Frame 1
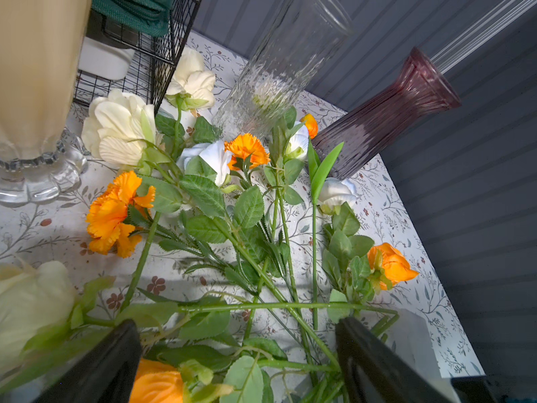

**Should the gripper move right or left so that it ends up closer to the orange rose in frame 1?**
Right

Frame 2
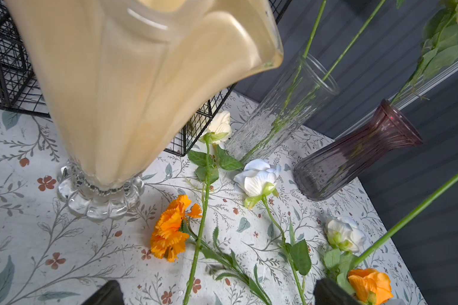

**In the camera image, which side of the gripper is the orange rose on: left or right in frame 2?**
Right

